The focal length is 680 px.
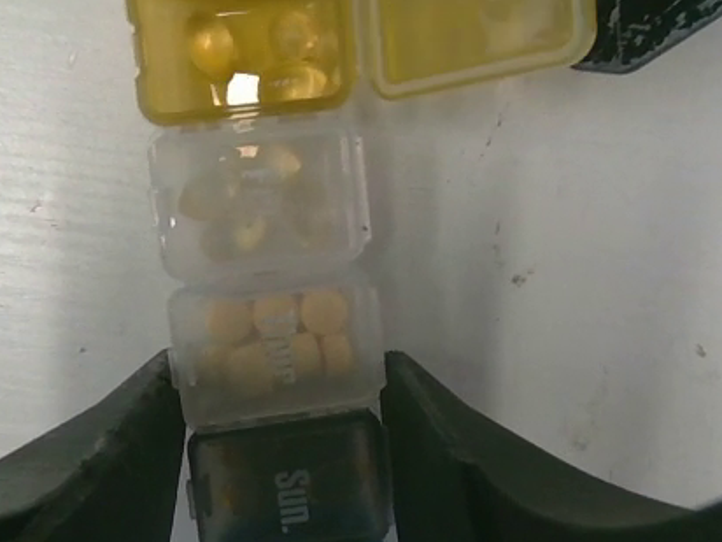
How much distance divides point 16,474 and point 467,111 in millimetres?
115

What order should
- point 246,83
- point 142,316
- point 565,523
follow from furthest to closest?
point 142,316, point 246,83, point 565,523

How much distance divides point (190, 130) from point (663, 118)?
0.105 meters

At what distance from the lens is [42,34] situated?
13.8cm

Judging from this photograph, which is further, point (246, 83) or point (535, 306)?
point (535, 306)

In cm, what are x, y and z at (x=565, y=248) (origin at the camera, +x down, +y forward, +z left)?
(-0.5, 15.9, -4.6)

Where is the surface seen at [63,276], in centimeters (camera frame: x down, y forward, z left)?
(0.1, 14.3, 6.5)

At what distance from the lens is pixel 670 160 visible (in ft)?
0.527

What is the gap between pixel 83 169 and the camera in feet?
0.464

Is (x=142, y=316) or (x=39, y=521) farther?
(x=142, y=316)

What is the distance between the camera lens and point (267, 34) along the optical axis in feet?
0.398

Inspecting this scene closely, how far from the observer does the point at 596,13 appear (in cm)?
12.3

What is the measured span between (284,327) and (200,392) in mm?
20

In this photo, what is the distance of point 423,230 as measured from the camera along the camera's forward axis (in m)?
0.154

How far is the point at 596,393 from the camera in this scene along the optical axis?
164 millimetres

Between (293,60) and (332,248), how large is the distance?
0.114 feet

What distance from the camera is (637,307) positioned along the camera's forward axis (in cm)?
16.3

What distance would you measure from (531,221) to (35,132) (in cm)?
11.0

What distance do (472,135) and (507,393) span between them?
0.193ft

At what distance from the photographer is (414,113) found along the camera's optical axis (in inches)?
5.95

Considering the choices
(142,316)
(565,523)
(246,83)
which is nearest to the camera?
(565,523)

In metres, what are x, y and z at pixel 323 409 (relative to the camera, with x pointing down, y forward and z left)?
(0.026, 0.130, 0.007)

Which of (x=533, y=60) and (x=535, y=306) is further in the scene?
(x=535, y=306)
